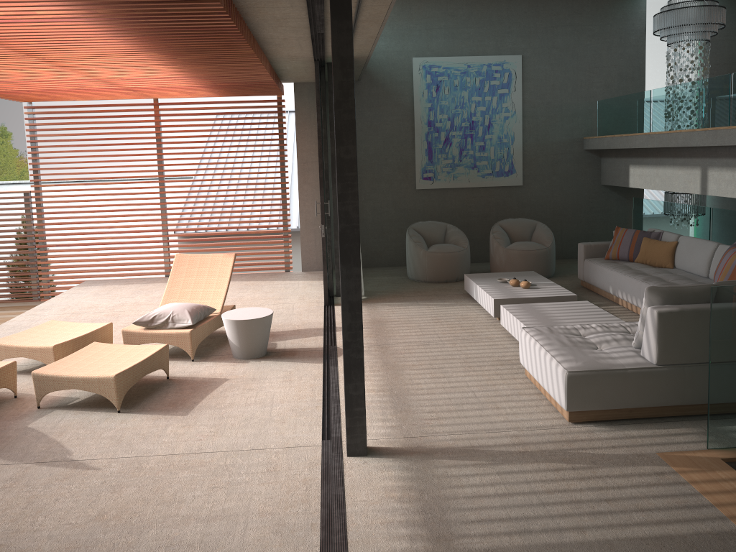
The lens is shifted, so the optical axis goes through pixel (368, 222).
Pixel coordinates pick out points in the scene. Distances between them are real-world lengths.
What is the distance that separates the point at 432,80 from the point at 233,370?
6.05 m

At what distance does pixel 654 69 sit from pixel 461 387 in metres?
7.68

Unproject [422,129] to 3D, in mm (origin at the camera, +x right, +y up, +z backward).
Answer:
(865, 1474, -9996)

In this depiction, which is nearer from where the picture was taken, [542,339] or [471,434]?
[471,434]

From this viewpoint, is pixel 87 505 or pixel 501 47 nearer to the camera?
pixel 87 505

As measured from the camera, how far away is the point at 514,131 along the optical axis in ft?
33.1

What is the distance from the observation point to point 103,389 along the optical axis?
4622 mm

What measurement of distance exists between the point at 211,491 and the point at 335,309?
405 centimetres

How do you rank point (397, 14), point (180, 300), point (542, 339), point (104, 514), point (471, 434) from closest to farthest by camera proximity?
1. point (104, 514)
2. point (471, 434)
3. point (542, 339)
4. point (180, 300)
5. point (397, 14)

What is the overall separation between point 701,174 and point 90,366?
6850mm

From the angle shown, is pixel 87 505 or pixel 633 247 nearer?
pixel 87 505

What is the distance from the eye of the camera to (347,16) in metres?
3.54

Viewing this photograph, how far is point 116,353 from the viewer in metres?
5.20

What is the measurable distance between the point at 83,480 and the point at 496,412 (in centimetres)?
264

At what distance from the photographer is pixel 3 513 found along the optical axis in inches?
132

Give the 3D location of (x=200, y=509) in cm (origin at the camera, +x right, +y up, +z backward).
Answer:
(-88, -150, -332)

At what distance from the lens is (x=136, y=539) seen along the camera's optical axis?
308cm

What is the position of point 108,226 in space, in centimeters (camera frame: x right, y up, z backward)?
(-406, -6, -993)

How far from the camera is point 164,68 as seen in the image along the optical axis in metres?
6.61

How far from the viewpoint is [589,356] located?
4.29 meters

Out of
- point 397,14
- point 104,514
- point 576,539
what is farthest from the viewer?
point 397,14

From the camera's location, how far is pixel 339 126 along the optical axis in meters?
3.60

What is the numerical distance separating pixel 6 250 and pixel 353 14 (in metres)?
13.1
